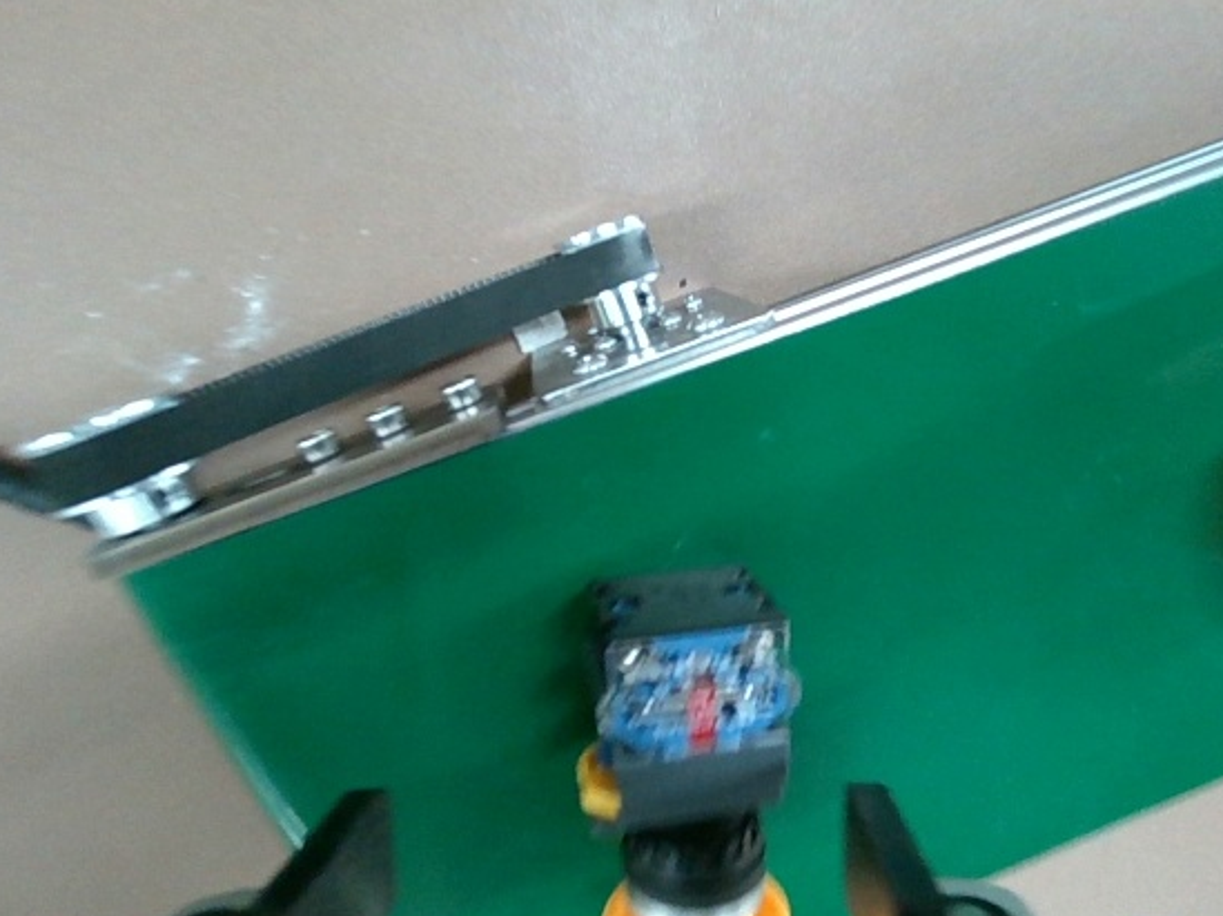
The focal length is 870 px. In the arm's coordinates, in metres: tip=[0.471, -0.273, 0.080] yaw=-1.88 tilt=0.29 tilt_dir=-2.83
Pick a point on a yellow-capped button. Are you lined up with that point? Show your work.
Yellow-capped button: pixel (691, 709)
Where the gripper would land: (621, 813)
Gap right in the picture: about 0.013 m
Gap up in the picture: about 0.024 m
Picture right, in the arm's axes = (cos(yaw), sin(yaw)) = (cos(-1.88), sin(-1.88)) = (-0.304, -0.953)
Picture up, in the arm's axes = (-sin(yaw), cos(yaw)) = (0.953, -0.304)
Move = gap right * picture right + gap up * picture up = 0.013 * (-0.304, -0.953) + 0.024 * (0.953, -0.304) = (0.019, -0.020) m
Goal = tip + move = (0.471, -0.273) + (0.019, -0.020) = (0.490, -0.293) m
Distance to move = sqrt(0.019^2 + (-0.020)^2) = 0.028 m
Lined up (within 0.02 m)? 0.028 >= 0.02, so no
